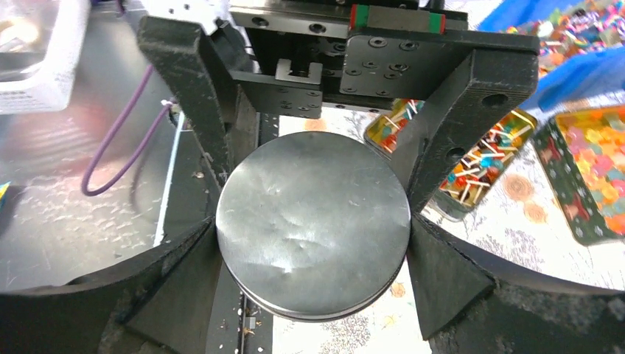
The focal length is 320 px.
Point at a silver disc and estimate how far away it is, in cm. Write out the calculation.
Pixel: (313, 210)
Endpoints: (217, 226), (409, 226)
Span in pixels = 409 - 217 = 192 px
True span ≈ 7.9 cm
Depth = focal length · true span / span in pixels = 320 · 7.9 / 192 = 13.2 cm
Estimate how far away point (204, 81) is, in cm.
11.4
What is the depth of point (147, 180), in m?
0.480
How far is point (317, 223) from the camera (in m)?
0.130
